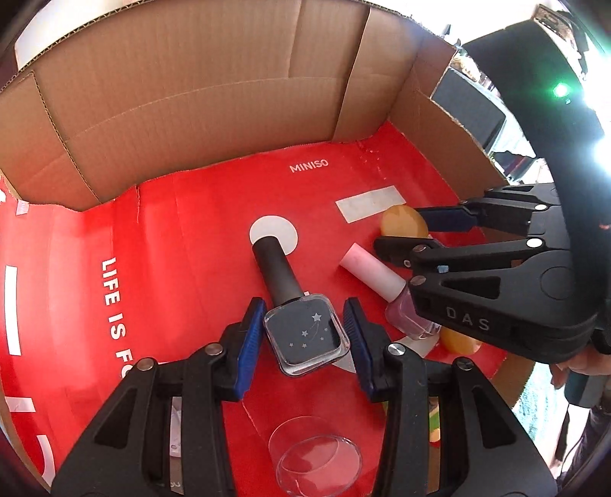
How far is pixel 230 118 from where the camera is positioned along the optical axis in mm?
144

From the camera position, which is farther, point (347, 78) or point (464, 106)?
point (464, 106)

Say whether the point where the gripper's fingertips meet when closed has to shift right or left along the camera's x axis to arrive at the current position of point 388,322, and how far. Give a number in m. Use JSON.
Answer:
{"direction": "right", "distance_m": 0.054}

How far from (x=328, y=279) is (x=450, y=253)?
0.248ft

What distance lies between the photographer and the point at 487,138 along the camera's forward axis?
658mm

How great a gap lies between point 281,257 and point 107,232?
13.3 centimetres

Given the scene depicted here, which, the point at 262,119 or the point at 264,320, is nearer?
the point at 264,320

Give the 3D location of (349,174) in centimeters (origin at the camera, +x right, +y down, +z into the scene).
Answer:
(4.0, -6.0, 19.5)

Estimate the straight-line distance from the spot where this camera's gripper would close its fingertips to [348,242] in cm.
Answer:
5.8

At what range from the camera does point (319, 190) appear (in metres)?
0.18

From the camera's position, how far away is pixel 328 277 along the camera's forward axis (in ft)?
0.48

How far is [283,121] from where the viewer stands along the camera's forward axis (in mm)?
167

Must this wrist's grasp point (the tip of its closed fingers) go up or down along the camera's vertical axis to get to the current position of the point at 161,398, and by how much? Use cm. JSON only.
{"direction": "down", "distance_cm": 1.7}

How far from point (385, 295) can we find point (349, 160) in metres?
0.13

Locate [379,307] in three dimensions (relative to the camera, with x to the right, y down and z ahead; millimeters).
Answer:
(49, 41, 142)

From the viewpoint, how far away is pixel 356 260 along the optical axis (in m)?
0.14

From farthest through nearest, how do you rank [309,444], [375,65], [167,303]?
[375,65] > [167,303] > [309,444]

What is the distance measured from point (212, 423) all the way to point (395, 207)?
17.0 cm

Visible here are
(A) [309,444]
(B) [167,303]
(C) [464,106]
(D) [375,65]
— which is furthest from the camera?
(C) [464,106]

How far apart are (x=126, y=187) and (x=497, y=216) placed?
0.874ft

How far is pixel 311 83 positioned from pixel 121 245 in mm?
177

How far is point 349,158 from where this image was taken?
0.20 meters

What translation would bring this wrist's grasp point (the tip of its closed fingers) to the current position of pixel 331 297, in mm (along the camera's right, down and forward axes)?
(17, -2, 9)

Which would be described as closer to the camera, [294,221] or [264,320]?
[264,320]

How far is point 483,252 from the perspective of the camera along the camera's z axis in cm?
8.0

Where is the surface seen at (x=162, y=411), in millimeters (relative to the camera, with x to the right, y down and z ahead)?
(-46, 54, 52)

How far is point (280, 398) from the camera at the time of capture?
0.10 m
